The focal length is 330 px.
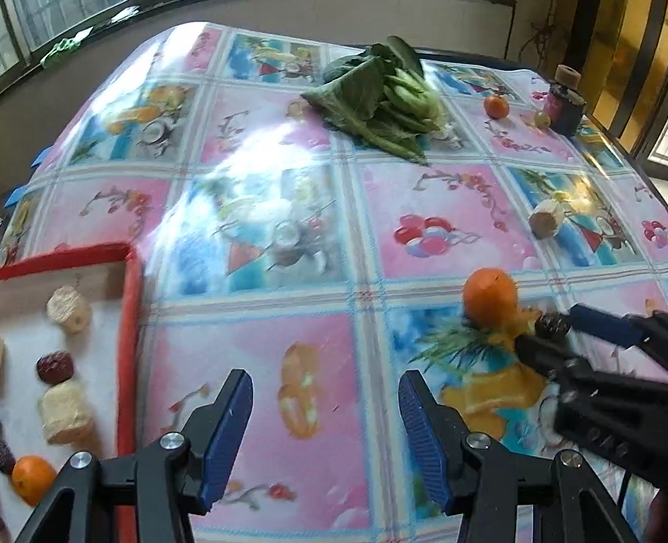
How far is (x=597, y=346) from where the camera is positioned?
0.579 feet

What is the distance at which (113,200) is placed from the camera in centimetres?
24.5

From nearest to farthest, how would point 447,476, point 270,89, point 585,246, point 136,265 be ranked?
point 447,476, point 136,265, point 585,246, point 270,89

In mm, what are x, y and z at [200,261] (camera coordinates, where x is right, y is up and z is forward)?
(-95, 8, 223)

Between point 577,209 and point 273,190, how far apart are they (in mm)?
284

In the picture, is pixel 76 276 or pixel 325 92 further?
pixel 325 92

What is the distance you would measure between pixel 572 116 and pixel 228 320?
1.509 feet

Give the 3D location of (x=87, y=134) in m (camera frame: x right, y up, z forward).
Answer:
(-0.265, 0.155, 0.264)

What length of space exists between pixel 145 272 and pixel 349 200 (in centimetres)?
16.6

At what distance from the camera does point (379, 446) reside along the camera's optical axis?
0.152 m

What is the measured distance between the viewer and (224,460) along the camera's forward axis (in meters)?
0.077

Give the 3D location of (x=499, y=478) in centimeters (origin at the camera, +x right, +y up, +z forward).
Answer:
(3.9, -4.7, 5.8)

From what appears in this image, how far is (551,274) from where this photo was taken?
0.212m

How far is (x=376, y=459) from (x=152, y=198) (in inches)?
10.51

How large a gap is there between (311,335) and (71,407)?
5.87 inches

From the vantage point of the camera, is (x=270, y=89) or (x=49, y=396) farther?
(x=270, y=89)

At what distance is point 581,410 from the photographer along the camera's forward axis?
9.7cm

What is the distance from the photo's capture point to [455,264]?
217 millimetres

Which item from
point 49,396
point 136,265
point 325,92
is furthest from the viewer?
point 325,92

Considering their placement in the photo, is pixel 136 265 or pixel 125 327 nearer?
pixel 125 327

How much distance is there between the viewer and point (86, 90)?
2.897ft

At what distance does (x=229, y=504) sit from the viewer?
0.438 feet
